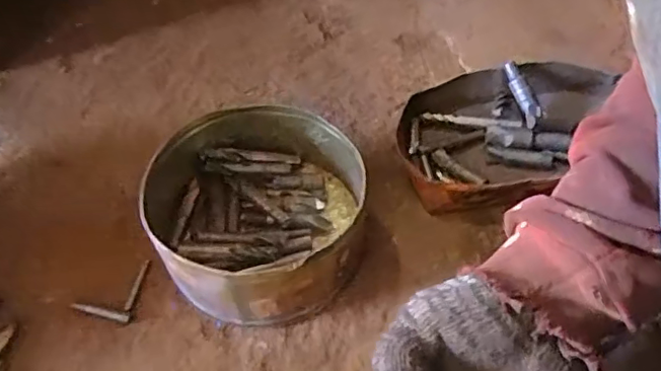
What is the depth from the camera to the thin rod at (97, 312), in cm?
51.3
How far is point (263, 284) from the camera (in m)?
0.488
